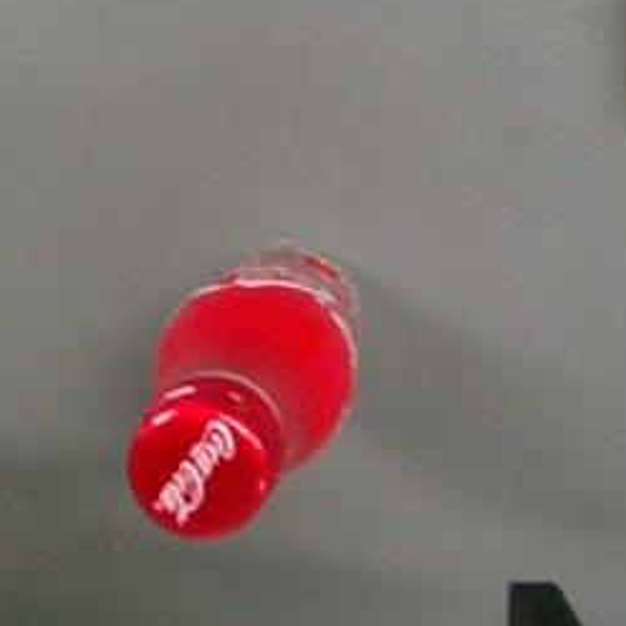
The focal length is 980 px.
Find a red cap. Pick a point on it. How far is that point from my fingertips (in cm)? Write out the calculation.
Where the fingertips would meet: pixel (211, 602), depth ≈ 15.5 cm
Red cap: pixel (200, 450), depth ≈ 17.1 cm
Ahead = object depth - fingertip depth = 17.1 - 15.5 = 1.6 cm
Right of the fingertips ≈ -0.3 cm
Down from the fingertips ≈ -2.1 cm
Straight-line distance = sqrt(ahead^2 + right^2 + down^2) = sqrt(1.6^2 + (-0.3)^2 + (-2.1)^2) = 2.7 cm
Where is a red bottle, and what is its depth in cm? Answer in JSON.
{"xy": [256, 349], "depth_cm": 21.0}
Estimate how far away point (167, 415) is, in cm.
17.4
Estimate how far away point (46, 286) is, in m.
0.366
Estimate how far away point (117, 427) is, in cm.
36.9
